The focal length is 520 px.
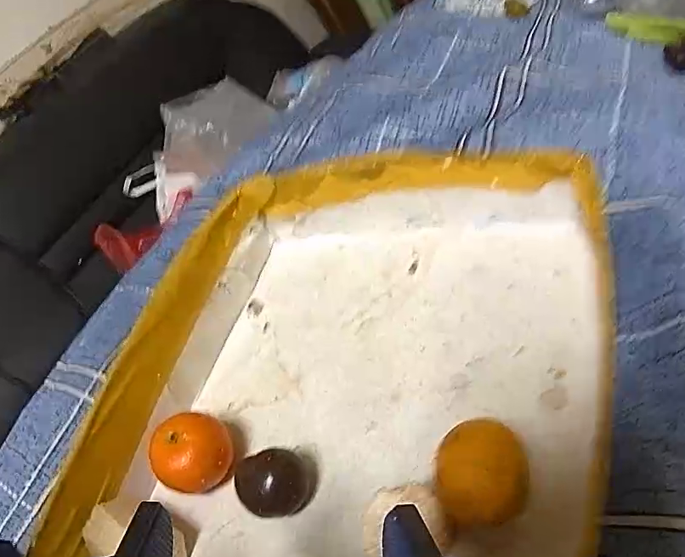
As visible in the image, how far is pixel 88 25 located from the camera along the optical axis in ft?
3.607

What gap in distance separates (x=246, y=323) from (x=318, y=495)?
0.360 ft

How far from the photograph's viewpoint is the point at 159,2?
1.226 meters

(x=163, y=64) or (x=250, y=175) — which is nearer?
(x=250, y=175)

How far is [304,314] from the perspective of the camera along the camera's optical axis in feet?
0.831

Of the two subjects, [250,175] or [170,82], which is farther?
[170,82]

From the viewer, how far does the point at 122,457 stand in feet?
0.661

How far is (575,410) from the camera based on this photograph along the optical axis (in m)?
0.164

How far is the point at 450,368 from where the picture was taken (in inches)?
7.83

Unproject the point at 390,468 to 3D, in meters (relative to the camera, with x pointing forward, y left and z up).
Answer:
(0.178, -0.018, -0.067)

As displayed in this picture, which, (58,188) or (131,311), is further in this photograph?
(58,188)

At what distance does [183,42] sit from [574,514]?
1202 millimetres

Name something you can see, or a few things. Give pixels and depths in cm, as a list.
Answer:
- yellow-rimmed white tray (592, 321): 18.6 cm

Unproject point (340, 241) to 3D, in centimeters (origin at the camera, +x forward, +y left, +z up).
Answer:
(27.7, 0.1, 1.9)

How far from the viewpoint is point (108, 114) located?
972 millimetres

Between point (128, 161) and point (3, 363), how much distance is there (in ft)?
1.536

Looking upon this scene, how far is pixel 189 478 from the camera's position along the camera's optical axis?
0.615 ft

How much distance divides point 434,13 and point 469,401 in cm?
45.3
